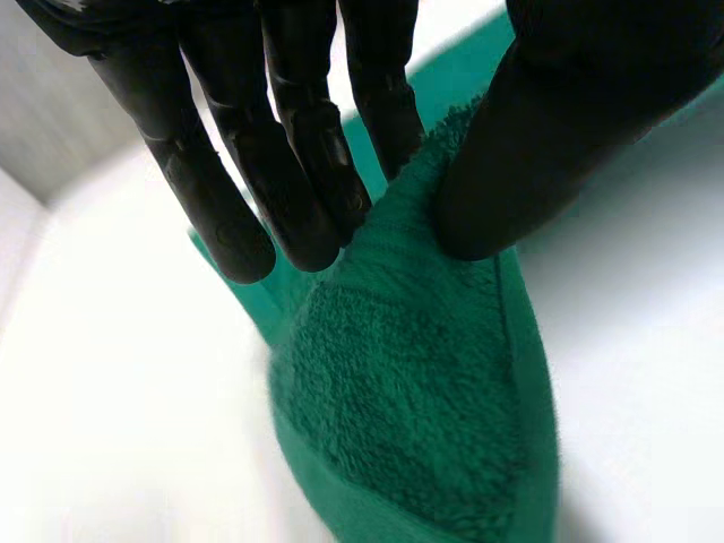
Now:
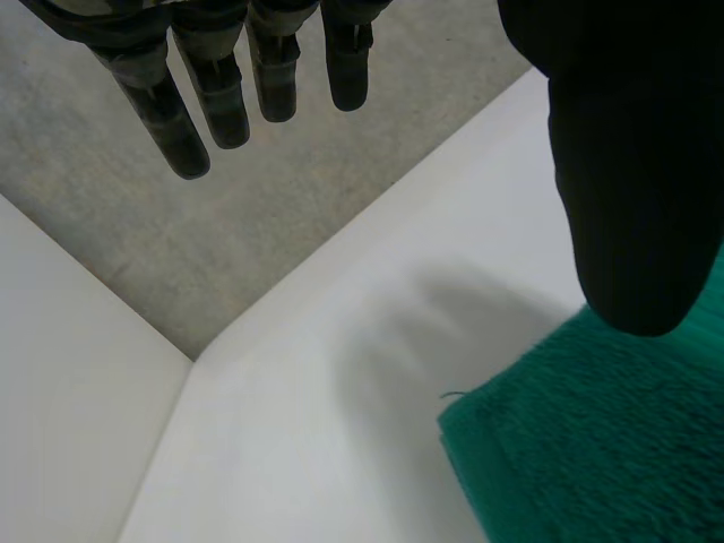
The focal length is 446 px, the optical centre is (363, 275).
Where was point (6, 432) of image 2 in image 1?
out of view
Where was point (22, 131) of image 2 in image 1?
out of view
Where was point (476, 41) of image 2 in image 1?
out of view
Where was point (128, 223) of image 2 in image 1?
out of view
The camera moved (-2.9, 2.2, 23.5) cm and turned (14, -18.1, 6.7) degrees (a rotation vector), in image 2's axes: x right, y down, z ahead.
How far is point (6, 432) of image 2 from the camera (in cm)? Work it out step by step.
In image 1: out of view, so can't triangulate
Estimated depth ≈ 29.5 cm
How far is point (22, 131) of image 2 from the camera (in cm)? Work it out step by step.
In image 1: out of view, so can't triangulate
Estimated depth ≈ 46.7 cm
